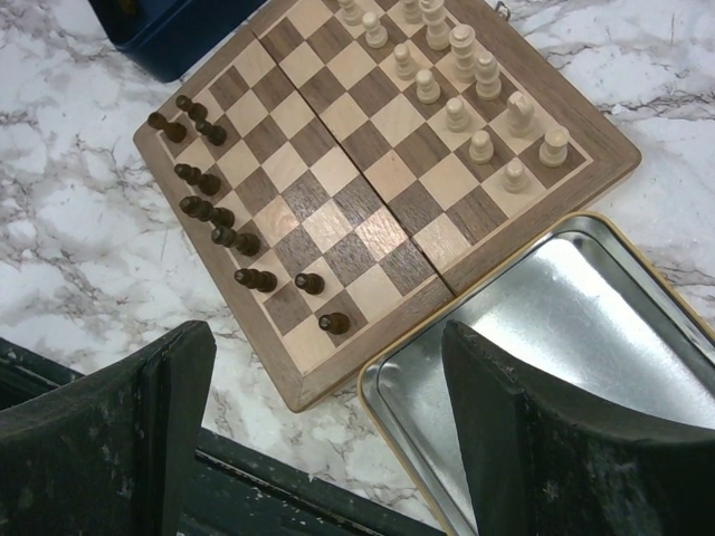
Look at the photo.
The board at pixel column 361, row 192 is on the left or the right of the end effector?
Right

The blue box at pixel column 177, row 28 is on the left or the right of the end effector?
Left

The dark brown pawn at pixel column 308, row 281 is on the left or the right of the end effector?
Left

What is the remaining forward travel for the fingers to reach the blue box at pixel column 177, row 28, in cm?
34.3 cm

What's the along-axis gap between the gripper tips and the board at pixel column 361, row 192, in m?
0.190 m

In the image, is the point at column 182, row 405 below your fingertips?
Yes

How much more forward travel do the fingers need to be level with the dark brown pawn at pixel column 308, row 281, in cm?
12.8 cm

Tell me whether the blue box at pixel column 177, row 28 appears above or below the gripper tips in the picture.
Above

